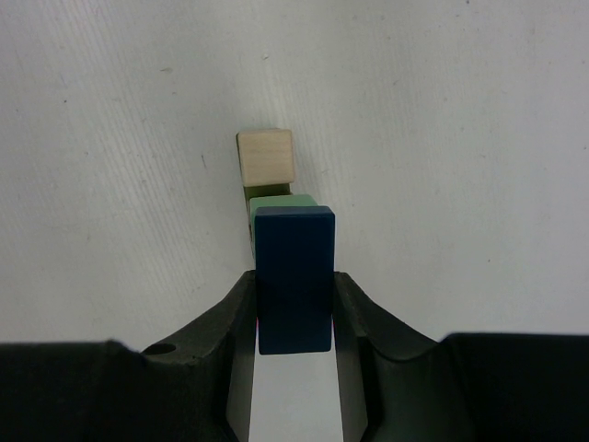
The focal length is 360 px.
Considering only the blue block at (295, 237) and the tan block at (267, 158), is the tan block at (267, 158) in the foreground or the background?
=> the background
A helper must lay a rope straight from the camera to one object. Which requires the longest rope, the blue block at (295, 237) or the tan block at (267, 158)?
=> the tan block
